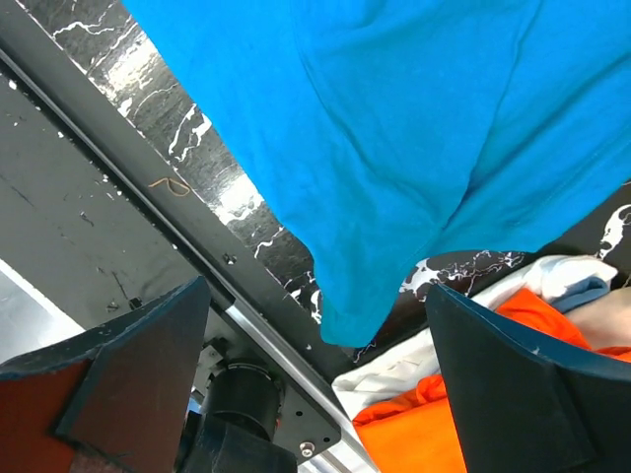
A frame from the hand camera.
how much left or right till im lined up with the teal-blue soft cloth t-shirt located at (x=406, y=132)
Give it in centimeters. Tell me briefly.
Should be 6.4 centimetres right.
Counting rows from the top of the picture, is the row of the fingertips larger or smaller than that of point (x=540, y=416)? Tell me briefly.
The row number is smaller for the fingertips.
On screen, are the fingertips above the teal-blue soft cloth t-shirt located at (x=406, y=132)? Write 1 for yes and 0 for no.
0.
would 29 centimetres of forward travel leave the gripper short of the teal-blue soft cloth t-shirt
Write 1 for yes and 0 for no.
0
